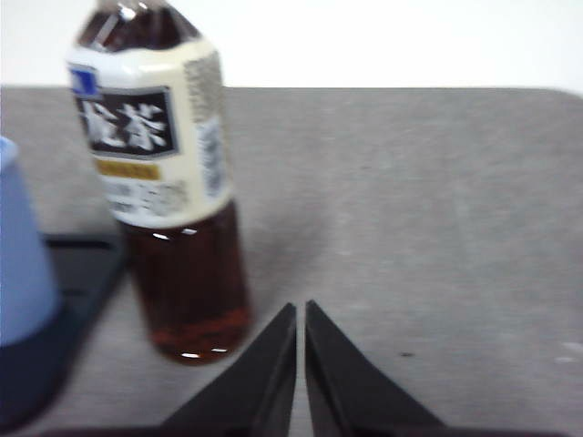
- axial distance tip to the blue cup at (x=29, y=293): 10 centimeters
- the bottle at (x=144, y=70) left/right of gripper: left
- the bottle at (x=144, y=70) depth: 15 centimeters
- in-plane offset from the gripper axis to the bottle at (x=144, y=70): left: 6 centimeters, up: 7 centimeters
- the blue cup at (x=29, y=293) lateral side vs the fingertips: left
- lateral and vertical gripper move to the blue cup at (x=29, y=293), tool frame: left: 16 centimeters, down: 6 centimeters
